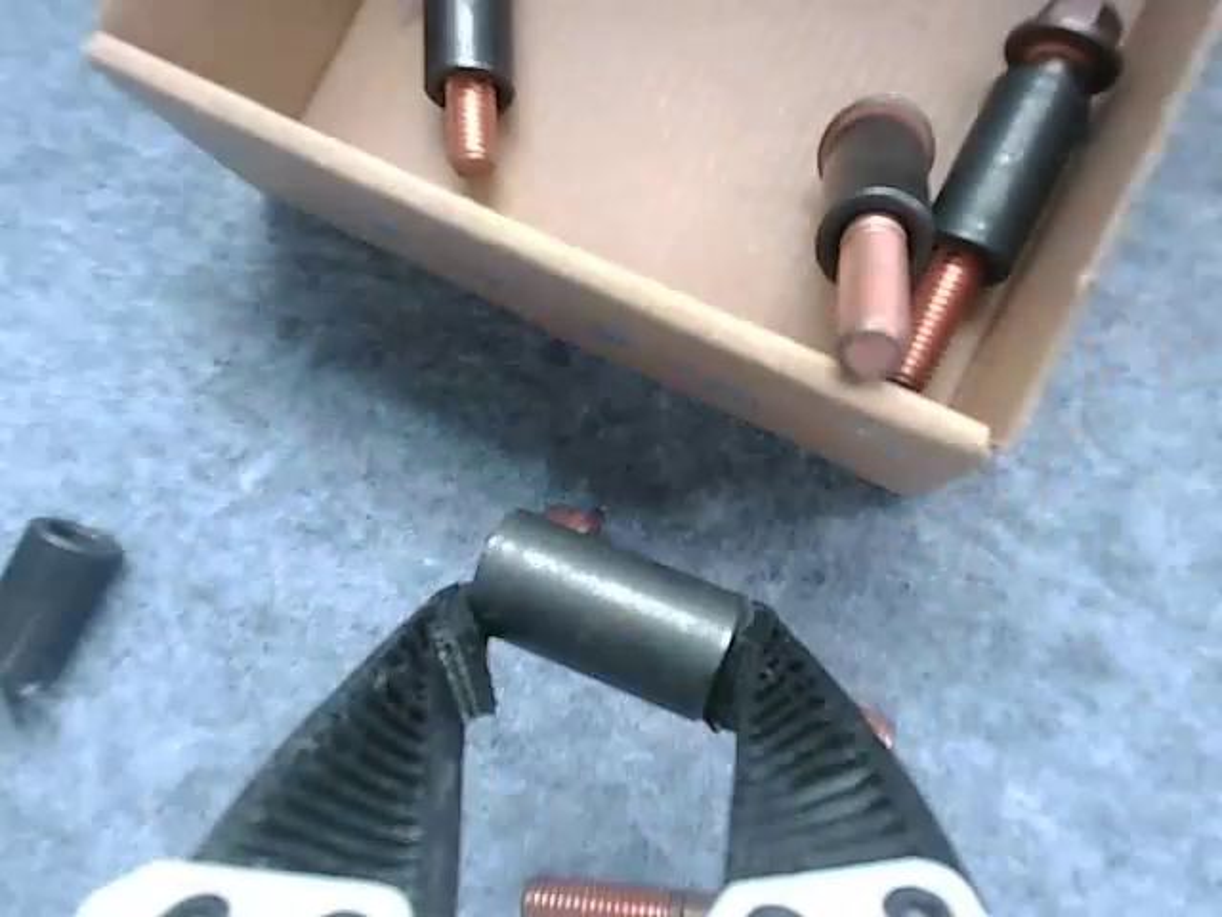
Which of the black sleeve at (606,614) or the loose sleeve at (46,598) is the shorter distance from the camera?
the black sleeve

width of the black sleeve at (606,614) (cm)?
1.7 centimeters

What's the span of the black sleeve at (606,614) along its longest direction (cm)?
3.5 centimeters

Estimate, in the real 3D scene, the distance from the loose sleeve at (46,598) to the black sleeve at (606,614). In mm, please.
123 millimeters

